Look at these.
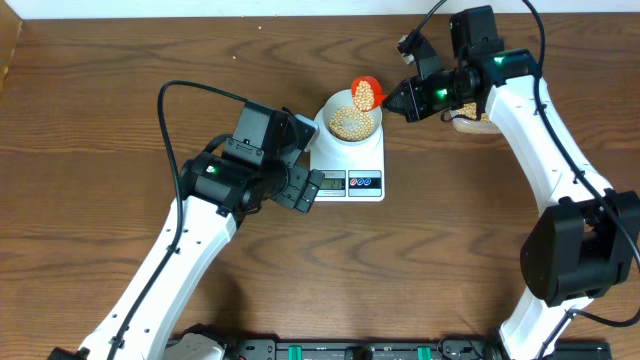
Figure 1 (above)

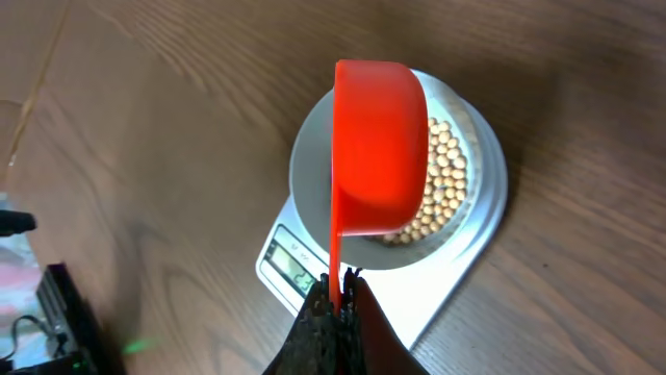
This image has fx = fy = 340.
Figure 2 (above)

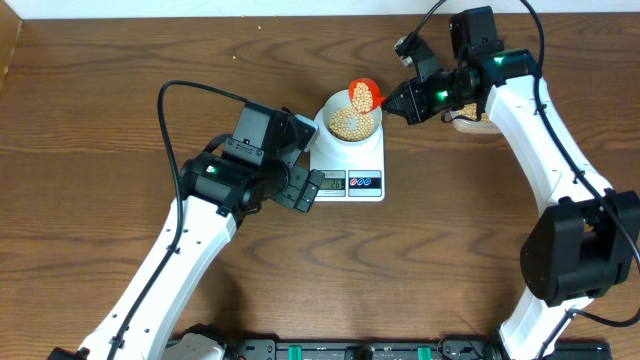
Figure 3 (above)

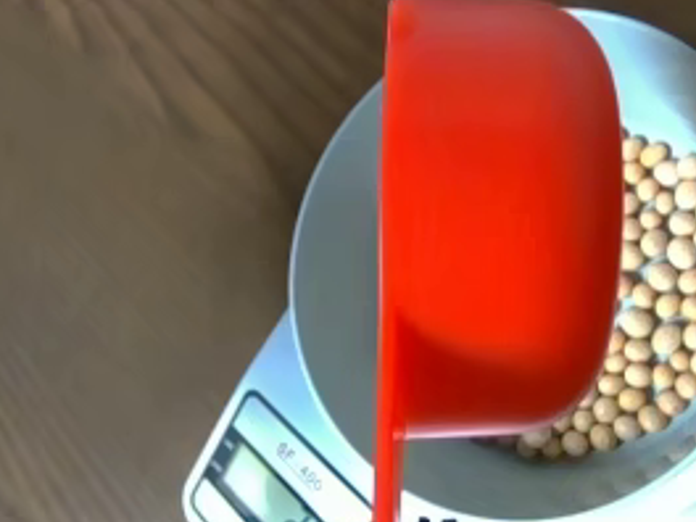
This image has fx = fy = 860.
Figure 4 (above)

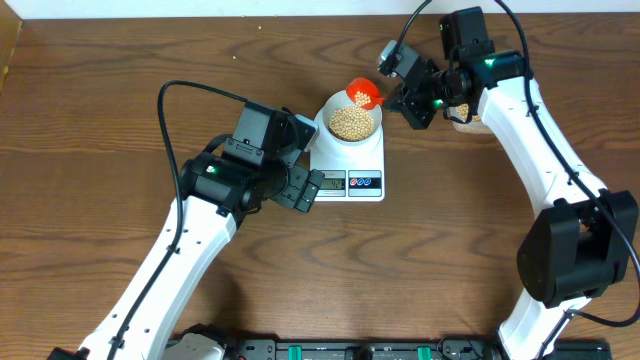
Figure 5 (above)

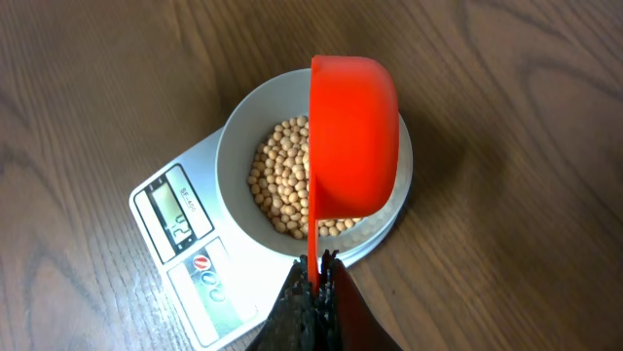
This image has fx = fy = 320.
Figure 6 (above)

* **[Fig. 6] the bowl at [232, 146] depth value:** 0.209 m.
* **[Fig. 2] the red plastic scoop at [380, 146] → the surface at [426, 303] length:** 0.178 m.
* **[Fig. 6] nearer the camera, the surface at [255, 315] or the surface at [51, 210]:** The surface at [255, 315].
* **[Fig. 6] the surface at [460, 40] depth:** 0.284 m.
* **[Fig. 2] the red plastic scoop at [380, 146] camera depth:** 0.091 m.
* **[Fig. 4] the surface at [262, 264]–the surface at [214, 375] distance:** 0.048 m.
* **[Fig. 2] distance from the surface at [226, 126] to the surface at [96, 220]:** 0.303 m.
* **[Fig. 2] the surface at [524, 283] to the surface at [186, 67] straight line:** 0.442 m.
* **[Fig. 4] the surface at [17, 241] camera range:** 0.420 m.
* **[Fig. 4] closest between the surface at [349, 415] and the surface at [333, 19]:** The surface at [349, 415].
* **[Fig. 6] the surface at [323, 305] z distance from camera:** 0.069 m.
